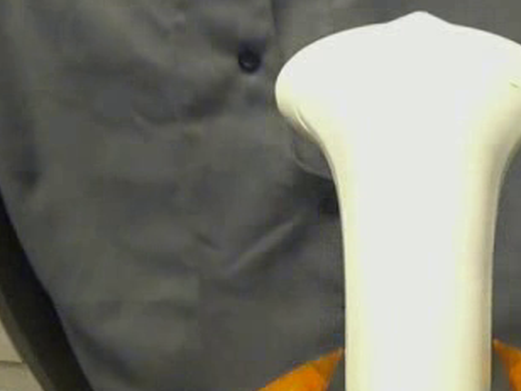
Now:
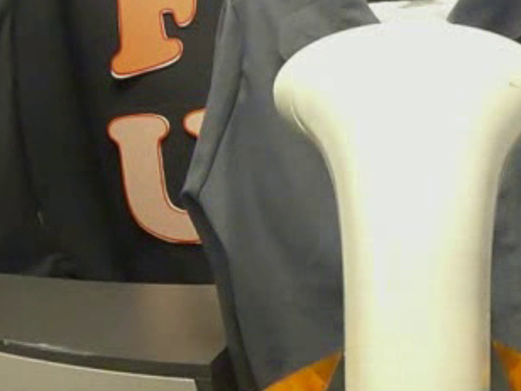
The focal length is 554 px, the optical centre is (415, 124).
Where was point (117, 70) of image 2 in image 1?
out of view
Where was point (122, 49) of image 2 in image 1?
out of view
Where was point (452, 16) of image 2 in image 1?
out of view
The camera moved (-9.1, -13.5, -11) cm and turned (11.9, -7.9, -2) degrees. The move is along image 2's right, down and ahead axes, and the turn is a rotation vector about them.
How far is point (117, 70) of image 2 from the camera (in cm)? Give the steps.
Match in image 1: out of view, so can't triangulate
Depth by eye: about 108.3 cm
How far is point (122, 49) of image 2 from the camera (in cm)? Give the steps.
Match in image 1: out of view, so can't triangulate
Depth by eye: about 108.5 cm
